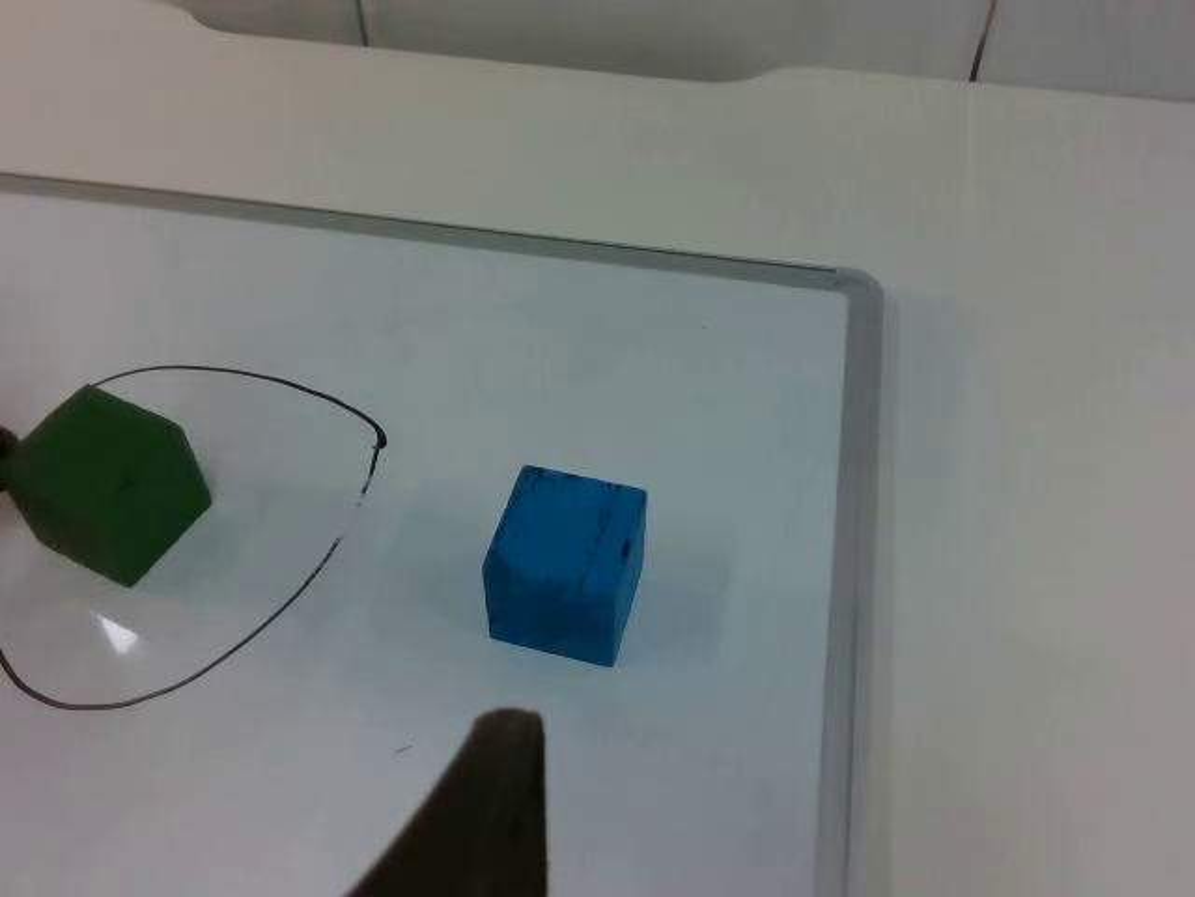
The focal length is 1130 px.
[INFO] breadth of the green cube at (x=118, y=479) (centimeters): 6.6
